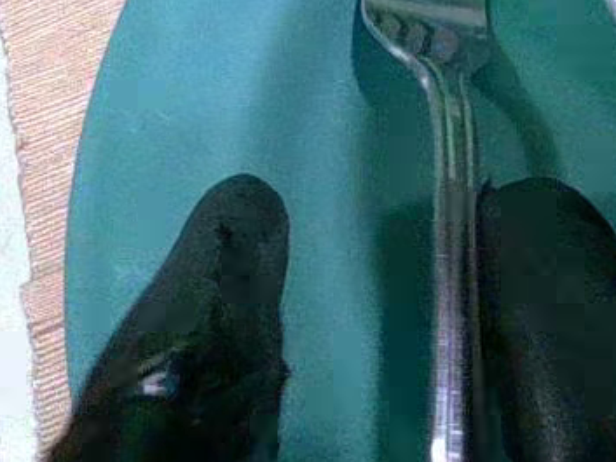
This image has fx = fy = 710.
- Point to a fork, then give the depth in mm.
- (447, 166), 109 millimeters
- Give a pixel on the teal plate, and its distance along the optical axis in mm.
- (210, 77), 121 millimeters
